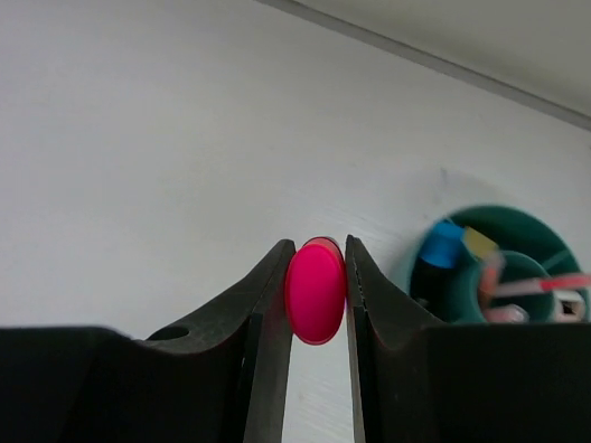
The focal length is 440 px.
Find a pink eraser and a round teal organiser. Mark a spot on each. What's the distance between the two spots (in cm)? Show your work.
Pink eraser: pixel (316, 285), depth ≈ 10.1 cm
Round teal organiser: pixel (547, 252), depth ≈ 37.3 cm
Difference in the image plane ≈ 18.6 cm
Depth difference = 37.3 - 10.1 = 27.2 cm
Straight-line distance = √(difference in the image plane² + depth difference²) = √(18.6² + 27.2²) = 33.0 cm
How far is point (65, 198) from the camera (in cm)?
42.7
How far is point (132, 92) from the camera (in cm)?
46.7
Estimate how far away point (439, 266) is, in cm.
35.0
